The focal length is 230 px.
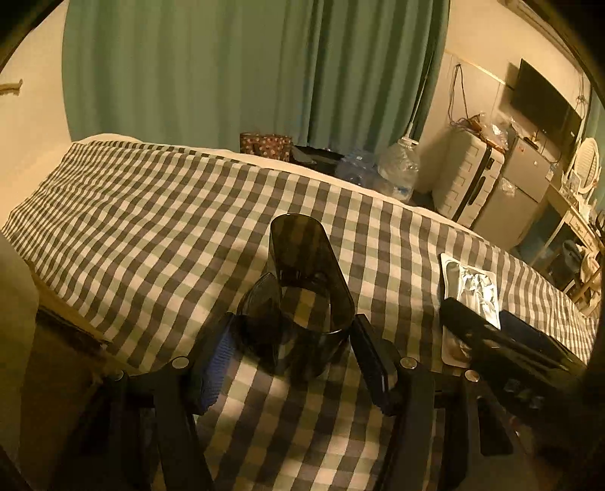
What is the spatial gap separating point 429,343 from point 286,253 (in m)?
0.113

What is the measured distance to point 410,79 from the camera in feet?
3.542

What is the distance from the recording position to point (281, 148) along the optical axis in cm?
131.6

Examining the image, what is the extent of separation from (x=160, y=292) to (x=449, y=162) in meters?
1.610

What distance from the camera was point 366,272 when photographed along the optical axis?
15.8 centimetres

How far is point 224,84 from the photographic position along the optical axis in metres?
0.749

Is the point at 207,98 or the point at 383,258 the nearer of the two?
the point at 383,258

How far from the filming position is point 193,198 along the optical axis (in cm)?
19.5

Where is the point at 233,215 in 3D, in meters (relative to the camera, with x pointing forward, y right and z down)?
(0.186, -0.051, -0.035)

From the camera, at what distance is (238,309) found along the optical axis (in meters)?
0.131

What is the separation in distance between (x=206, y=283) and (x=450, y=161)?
5.153 feet

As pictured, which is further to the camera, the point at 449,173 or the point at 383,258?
the point at 449,173

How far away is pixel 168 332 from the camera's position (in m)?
0.121

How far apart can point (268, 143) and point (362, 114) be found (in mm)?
751

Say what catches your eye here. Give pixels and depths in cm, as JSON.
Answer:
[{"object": "tinted holder", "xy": [303, 298], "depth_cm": 13.9}, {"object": "foil packet", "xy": [475, 289], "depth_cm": 14.2}, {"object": "checked cloth", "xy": [151, 227], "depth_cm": 17.2}]

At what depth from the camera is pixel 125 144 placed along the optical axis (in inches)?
10.01

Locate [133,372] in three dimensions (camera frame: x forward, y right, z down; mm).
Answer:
(100, -94, 67)

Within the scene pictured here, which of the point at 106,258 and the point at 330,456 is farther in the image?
the point at 106,258
